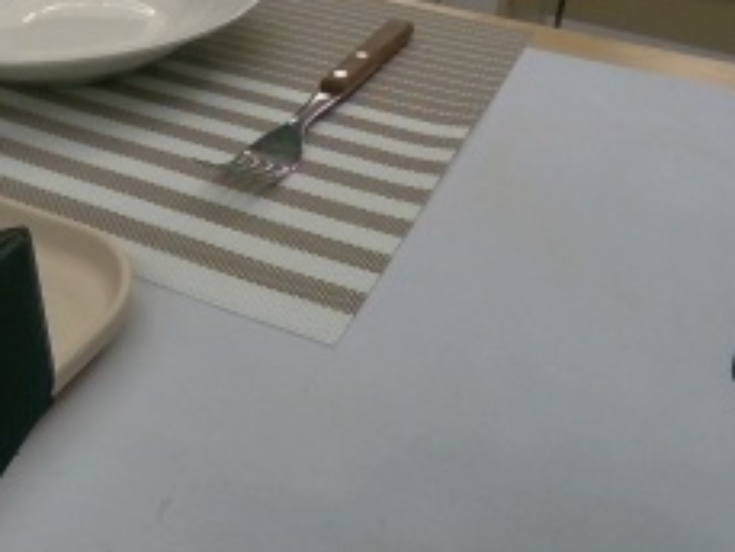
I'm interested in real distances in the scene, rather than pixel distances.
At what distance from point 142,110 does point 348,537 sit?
22.8 centimetres

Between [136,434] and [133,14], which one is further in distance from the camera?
[133,14]

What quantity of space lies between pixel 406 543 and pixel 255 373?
0.214 ft

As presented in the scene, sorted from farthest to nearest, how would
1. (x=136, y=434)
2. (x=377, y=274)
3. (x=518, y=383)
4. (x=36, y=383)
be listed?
(x=377, y=274) → (x=518, y=383) → (x=136, y=434) → (x=36, y=383)

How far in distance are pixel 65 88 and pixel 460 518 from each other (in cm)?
27.2

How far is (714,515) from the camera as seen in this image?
174mm

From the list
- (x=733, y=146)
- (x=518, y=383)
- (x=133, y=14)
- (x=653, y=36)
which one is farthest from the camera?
(x=653, y=36)

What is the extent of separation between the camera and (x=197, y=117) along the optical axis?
0.315 m

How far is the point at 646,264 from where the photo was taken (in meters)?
0.253

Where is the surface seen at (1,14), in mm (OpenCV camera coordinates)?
(-201, -144, 372)

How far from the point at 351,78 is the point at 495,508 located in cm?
22.7

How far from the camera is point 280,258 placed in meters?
0.241

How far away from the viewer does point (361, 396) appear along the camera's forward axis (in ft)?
0.646

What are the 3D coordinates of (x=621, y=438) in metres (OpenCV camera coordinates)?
(0.068, 0.044, 0.191)

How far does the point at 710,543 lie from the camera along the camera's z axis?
0.168 metres

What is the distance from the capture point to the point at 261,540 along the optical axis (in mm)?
161

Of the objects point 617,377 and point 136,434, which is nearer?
point 136,434

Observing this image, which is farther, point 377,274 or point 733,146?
point 733,146

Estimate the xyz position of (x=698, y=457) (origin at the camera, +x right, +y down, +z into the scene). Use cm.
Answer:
(8.7, 4.8, 18.8)

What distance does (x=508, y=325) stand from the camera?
223mm

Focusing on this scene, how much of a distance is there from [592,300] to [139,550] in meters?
0.158

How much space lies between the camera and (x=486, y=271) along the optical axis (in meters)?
0.244
